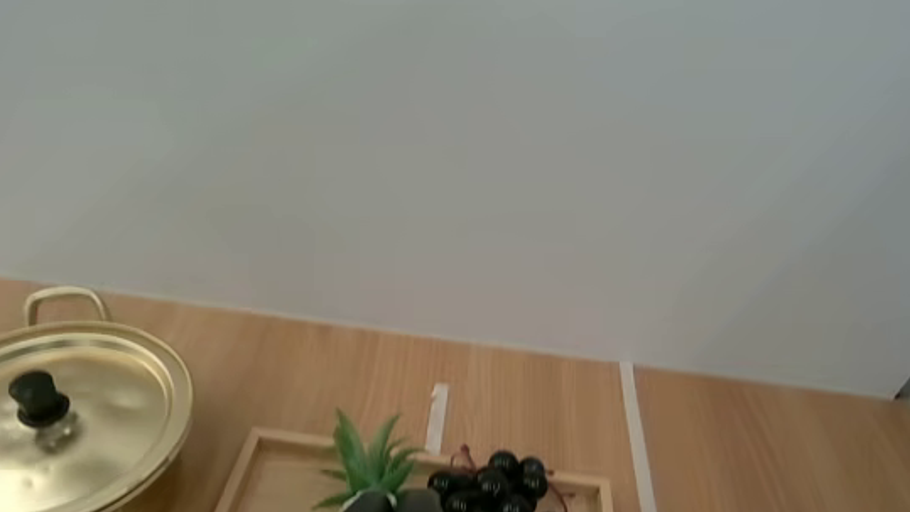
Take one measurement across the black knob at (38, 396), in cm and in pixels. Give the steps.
Real size ≈ 3.3 cm
Endpoints: (30, 373), (50, 425)
Size in pixels = √((50 - 30)² + (425 - 373)²) = 56 px
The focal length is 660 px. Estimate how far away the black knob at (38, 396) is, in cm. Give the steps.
Distance from the camera = focal length · real size / size in pixels = 660 · 3.3 / 56 = 38.9 cm
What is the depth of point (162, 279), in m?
0.58
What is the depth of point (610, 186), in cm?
48.6
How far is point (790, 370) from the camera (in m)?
0.60
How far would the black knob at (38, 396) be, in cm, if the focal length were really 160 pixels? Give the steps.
Distance from the camera = focal length · real size / size in pixels = 160 · 3.3 / 56 = 9.4 cm
